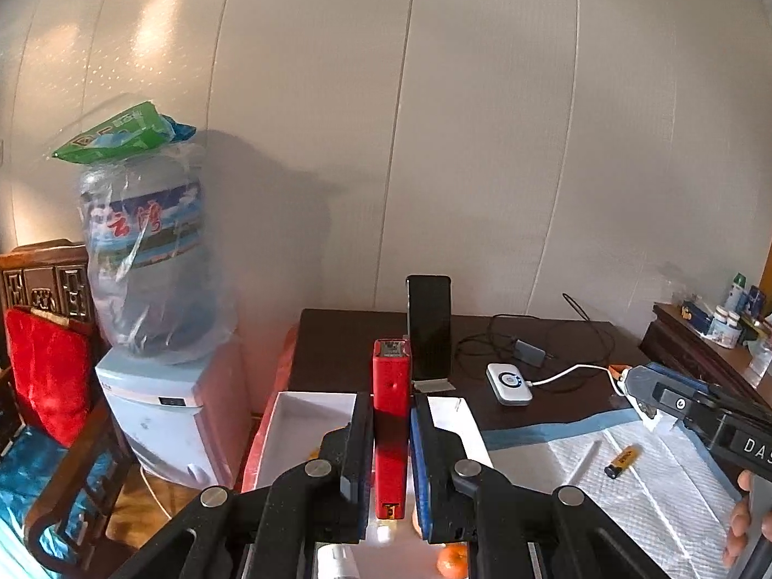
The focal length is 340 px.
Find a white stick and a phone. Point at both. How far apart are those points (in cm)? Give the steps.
White stick: pixel (584, 460), depth ≈ 40.2 cm
Phone: pixel (428, 327), depth ≈ 51.8 cm
Offset across the image ≈ 29.3 cm
Depth offset = 51.8 - 40.2 = 11.6 cm
Total distance = √(offset across the image² + depth offset²) = √(29.3² + 11.6²) = 31.5 cm
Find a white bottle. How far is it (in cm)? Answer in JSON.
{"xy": [339, 575], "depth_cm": 22.4}
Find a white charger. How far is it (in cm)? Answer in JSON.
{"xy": [508, 382], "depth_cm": 53.1}
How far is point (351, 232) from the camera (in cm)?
68.5
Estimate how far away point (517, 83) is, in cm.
54.6
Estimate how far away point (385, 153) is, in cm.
61.2
